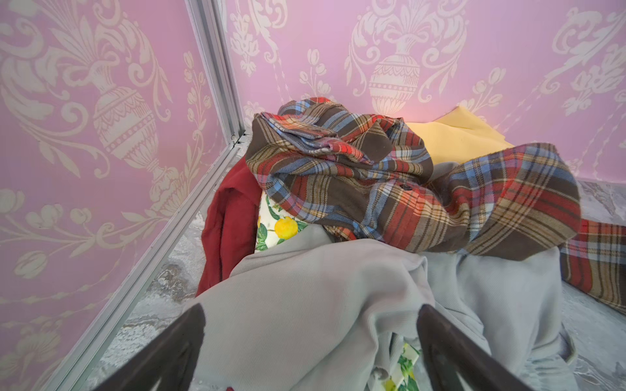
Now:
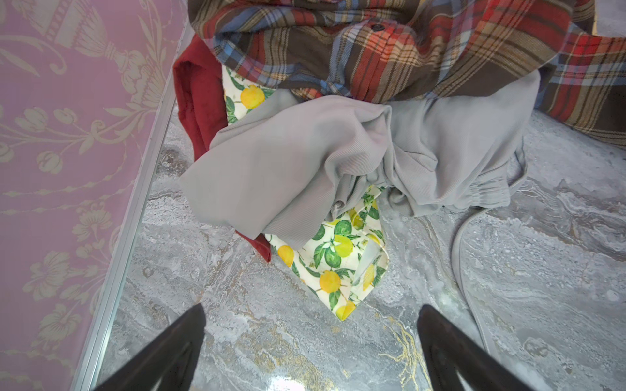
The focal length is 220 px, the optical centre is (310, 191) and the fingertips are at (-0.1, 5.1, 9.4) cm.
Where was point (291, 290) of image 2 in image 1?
out of view
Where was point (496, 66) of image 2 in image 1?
[523, 236]
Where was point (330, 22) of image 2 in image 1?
[364, 177]
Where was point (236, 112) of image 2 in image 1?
[267, 240]
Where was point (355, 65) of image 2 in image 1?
[389, 214]
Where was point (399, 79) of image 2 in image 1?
[435, 234]
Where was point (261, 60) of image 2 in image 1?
[302, 197]
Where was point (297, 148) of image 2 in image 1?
[337, 291]
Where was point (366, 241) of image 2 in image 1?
out of view
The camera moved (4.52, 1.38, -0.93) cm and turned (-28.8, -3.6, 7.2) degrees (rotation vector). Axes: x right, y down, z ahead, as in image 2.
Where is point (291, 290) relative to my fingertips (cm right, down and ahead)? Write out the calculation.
In image 1: out of view, so can't triangulate
Estimated depth ≈ 25.2 cm
Right of the camera ≈ -2.2 cm
Down from the camera ≈ 10.6 cm
From the fingertips = (right, down, depth) - fingertips = (-2.2, 10.6, 25.2) - (-0.1, 5.1, 9.4) = (-2.1, 5.5, 15.8) cm
Between the fingers? no
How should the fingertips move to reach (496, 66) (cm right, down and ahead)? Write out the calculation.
In image 1: (523, 236)
Lens distortion: small
Corrected for the turn = (523, 236) rotated by (28.8, 3.6, -7.2) degrees = (563, 90)
Shift in x = 563 - 496 = 67 px
Pixels from centre = 563 - 310 = 253 px
Depth = (focal length · move right - pixels from centre · move ahead) / shift = (220 · 4.52 - 253 · (-0.93)) / 67 = (994.4 - (-235.29)) / 67 = 1229.69 / 67 = 18.4 cm
Right of the camera ≈ 15.6 cm
Down from the camera ≈ -9.8 cm
From the fingertips = (right, down, depth) - fingertips = (15.6, -9.8, 18.4) - (-0.1, 5.1, 9.4) = (15.7, -14.9, 9.0) cm
Between the fingers? no
